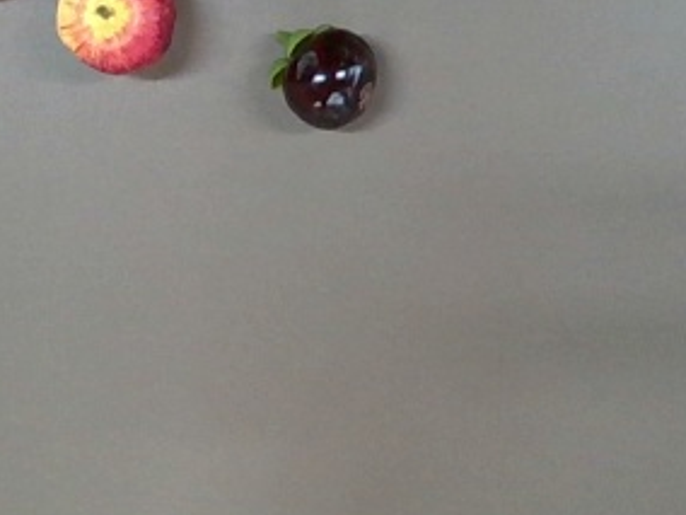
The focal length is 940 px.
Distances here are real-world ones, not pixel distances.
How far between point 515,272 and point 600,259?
57 millimetres

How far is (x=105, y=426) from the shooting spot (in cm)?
65.7

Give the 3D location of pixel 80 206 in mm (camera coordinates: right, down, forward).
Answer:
(-177, -34, 625)

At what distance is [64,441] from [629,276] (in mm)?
407

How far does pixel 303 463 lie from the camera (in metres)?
0.662

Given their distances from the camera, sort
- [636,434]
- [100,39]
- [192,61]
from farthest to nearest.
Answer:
[636,434]
[192,61]
[100,39]

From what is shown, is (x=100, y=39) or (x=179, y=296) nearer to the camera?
(x=100, y=39)

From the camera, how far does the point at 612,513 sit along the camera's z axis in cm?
66.9

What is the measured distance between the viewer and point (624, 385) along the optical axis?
0.649 meters

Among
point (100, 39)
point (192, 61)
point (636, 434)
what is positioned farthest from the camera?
point (636, 434)

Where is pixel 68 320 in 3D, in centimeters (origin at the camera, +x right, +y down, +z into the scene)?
(-18.9, 4.3, 64.1)

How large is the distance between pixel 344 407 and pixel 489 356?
10.6 cm

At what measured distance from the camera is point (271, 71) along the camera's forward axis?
23.09 inches

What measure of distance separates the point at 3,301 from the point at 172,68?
199 mm

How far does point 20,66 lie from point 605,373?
0.444 metres

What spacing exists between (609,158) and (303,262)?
213 millimetres

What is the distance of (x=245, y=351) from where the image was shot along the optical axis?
645mm

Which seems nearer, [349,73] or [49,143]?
[349,73]

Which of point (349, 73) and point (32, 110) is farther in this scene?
point (32, 110)

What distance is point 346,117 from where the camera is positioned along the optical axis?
1.871ft

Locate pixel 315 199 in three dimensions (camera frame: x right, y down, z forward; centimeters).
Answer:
(-1.9, -3.9, 62.4)

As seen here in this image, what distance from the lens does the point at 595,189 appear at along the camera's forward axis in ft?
2.038

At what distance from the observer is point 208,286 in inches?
25.05
